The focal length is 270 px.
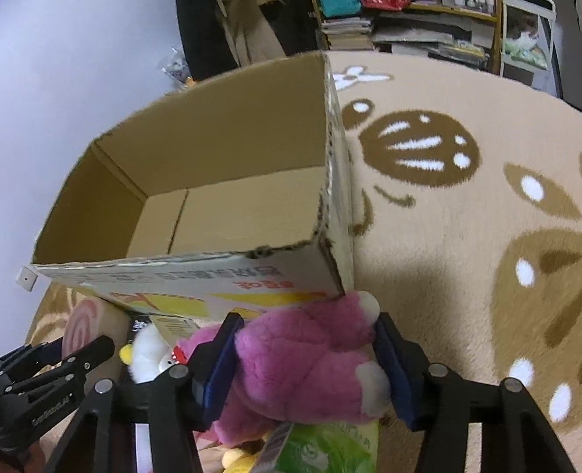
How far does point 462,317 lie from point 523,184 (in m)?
0.141

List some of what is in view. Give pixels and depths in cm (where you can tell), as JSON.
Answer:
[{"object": "round beige rug", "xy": [462, 264], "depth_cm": 15.9}, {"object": "green tissue pack", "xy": [331, 462]}, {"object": "empty box", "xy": [239, 259], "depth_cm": 8.5}, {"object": "pink plush toy", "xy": [309, 370], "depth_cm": 8.6}]

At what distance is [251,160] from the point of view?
238mm

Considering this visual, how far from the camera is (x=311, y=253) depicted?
80 mm

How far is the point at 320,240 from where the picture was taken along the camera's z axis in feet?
0.254

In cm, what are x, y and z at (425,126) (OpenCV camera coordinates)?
(13.5, -11.5, 23.5)

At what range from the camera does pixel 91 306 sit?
0.576 ft

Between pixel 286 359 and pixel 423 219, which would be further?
pixel 423 219

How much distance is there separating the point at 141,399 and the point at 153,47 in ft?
4.232

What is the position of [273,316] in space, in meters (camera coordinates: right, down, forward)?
(-0.007, 0.031, 0.103)

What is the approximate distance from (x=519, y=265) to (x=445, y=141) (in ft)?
0.444

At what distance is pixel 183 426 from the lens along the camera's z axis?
2.04 inches

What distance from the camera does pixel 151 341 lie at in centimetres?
15.2

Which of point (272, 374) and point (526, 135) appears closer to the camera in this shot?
point (272, 374)

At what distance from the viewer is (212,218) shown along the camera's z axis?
24.7 centimetres

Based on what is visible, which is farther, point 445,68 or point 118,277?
point 445,68

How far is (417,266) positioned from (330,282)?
0.331 feet

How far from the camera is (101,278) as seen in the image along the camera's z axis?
0.122m
